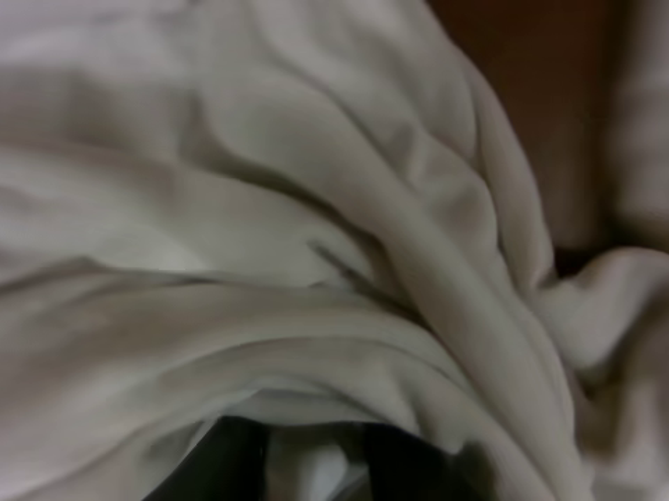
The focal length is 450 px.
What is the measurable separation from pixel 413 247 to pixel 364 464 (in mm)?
43

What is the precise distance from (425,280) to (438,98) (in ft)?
0.116

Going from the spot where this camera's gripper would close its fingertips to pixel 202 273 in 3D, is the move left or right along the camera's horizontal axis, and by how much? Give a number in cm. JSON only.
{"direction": "left", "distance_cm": 2.5}

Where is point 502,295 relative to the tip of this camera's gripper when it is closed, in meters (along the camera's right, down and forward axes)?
(0.038, -0.025, 0.001)

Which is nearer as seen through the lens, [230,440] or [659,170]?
[230,440]

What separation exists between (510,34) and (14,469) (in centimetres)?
13.1

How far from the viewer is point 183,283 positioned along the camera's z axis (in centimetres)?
9.2

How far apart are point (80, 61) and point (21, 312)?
0.169 feet

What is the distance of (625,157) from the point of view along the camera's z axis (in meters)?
0.092

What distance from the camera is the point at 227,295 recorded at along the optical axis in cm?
9.3

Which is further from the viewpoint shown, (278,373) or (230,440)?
(278,373)

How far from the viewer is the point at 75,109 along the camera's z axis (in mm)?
78

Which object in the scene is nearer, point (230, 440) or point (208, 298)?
point (230, 440)

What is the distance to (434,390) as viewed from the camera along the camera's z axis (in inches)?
3.34

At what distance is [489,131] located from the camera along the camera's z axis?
0.086 m

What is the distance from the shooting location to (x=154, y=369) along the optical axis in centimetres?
9.0

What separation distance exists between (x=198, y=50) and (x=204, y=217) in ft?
0.097

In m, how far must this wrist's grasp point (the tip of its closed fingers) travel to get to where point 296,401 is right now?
0.011

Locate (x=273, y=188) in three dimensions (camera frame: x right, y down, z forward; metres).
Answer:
(-0.012, -0.012, 0.088)

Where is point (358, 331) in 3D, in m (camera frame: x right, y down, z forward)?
(0.005, 0.017, 0.093)

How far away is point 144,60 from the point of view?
7.6 centimetres

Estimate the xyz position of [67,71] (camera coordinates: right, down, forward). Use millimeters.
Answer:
(-46, -31, 75)

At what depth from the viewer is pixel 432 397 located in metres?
0.084

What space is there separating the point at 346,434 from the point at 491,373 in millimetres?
31
